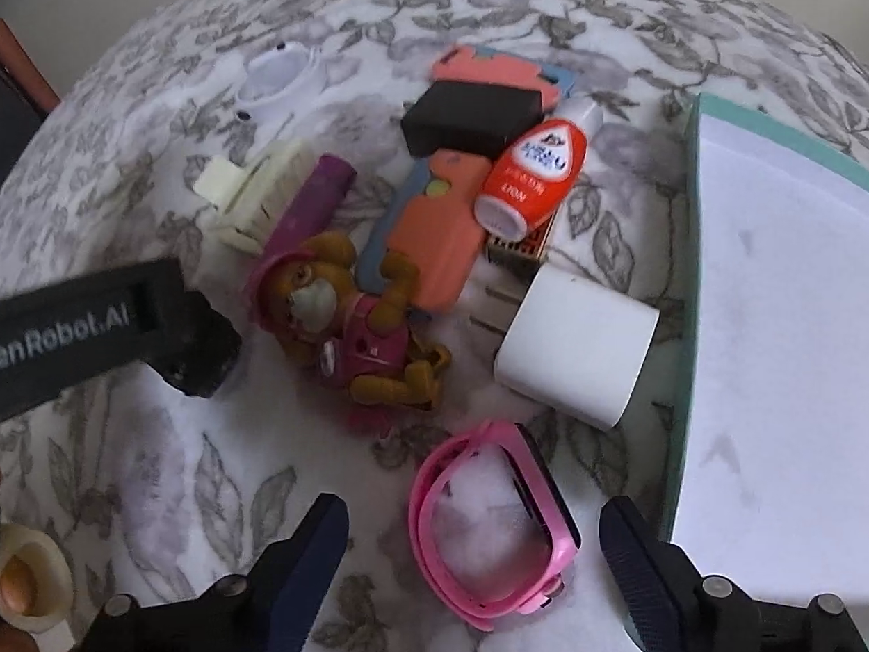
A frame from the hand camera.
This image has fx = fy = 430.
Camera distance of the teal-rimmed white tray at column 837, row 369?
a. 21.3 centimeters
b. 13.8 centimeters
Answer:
b
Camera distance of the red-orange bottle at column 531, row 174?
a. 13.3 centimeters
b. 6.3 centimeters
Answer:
a
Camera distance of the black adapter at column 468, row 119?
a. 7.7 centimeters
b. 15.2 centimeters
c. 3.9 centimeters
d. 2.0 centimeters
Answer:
b
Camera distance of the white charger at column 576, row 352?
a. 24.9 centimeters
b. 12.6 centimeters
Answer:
b
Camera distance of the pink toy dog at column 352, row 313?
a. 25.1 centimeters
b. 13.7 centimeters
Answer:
b
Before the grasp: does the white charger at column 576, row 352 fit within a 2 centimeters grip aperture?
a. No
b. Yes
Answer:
a
